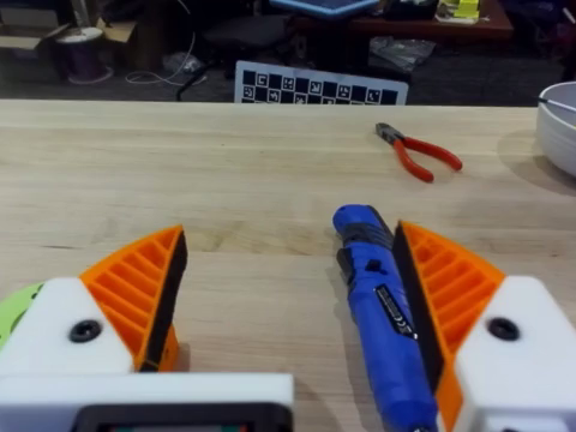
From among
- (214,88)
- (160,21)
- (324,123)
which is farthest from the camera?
(160,21)

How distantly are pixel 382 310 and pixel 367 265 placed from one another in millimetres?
43

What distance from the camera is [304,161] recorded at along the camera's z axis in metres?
0.518

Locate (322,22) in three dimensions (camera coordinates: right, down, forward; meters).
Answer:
(0.105, -0.595, 1.336)

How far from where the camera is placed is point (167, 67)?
3.138 metres

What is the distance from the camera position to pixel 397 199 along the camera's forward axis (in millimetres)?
461

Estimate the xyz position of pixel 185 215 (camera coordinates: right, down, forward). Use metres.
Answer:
(-0.104, -0.001, 0.442)

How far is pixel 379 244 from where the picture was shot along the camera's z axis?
356 millimetres

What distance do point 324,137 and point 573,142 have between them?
269mm

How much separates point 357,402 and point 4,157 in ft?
1.625

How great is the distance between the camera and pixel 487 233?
421mm

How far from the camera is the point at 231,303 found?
0.357m

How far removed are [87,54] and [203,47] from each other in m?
0.780

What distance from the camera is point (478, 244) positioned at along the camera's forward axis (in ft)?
1.343

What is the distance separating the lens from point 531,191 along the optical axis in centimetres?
47.1

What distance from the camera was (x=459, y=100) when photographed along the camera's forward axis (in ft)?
8.474

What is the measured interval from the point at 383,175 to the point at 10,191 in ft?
1.349

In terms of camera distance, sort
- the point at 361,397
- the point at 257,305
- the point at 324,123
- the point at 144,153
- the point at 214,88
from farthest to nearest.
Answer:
1. the point at 214,88
2. the point at 324,123
3. the point at 144,153
4. the point at 257,305
5. the point at 361,397

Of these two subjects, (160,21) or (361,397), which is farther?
(160,21)

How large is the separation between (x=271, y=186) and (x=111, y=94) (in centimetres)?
271.7

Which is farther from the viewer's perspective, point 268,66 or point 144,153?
point 268,66

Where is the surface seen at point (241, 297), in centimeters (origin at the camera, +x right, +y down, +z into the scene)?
(-3.8, 6.7, 36.2)

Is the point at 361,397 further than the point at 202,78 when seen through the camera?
No
